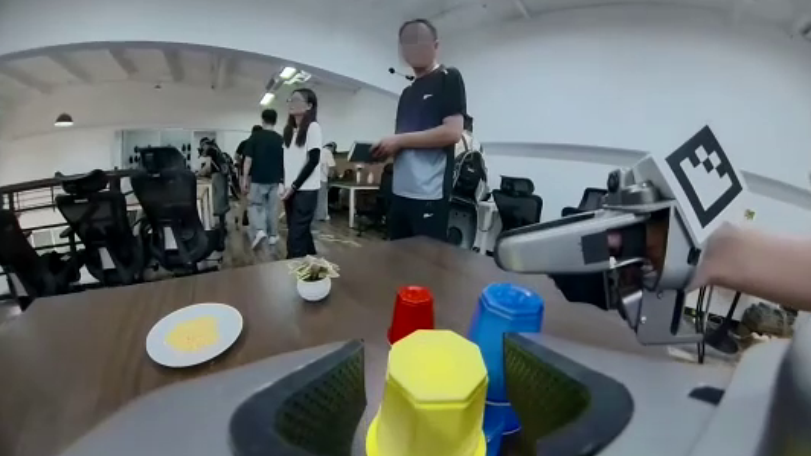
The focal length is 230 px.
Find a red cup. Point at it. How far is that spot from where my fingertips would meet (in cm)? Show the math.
Where the fingertips would meet: pixel (447, 325), depth ≈ 11.0 cm
Red cup: pixel (410, 314), depth ≈ 29.0 cm
Forward = object depth - fingertip depth = 29.0 - 11.0 = 18.0 cm
Right of the fingertips ≈ -3.5 cm
Down from the fingertips ≈ 7.2 cm
Straight-line distance = √(forward² + right² + down²) = √(18.0² + (-3.5)² + 7.2²) = 19.7 cm
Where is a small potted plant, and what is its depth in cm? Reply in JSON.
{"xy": [311, 279], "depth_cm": 38.2}
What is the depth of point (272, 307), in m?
0.346
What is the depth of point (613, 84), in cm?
171.2
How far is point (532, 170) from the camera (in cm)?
242.8
